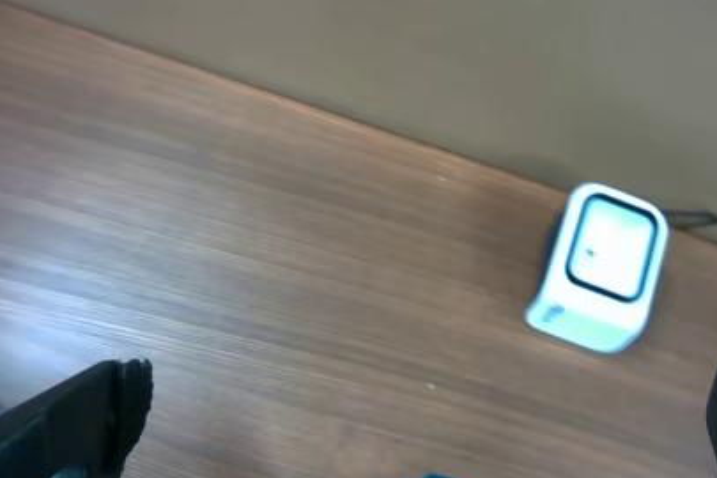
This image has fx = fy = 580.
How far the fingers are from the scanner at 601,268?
41.6 cm
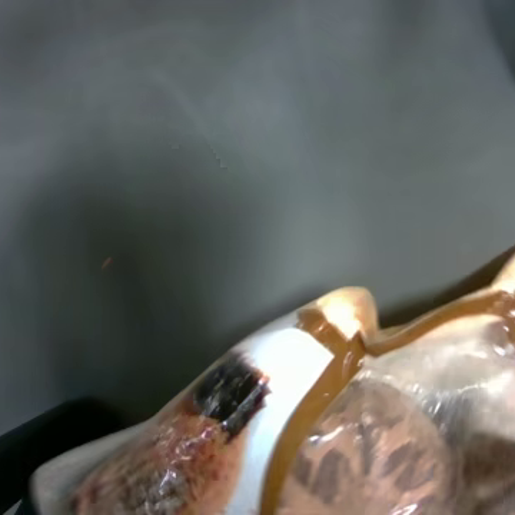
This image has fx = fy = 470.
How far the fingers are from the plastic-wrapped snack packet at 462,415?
3.2 cm
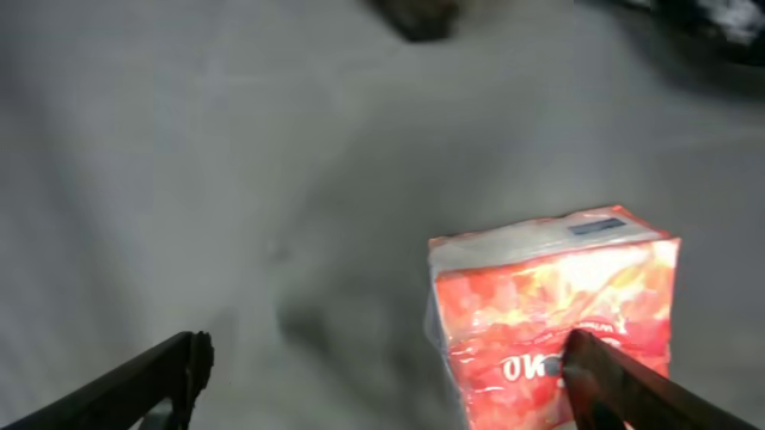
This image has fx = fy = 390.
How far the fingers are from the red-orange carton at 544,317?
4.0 cm
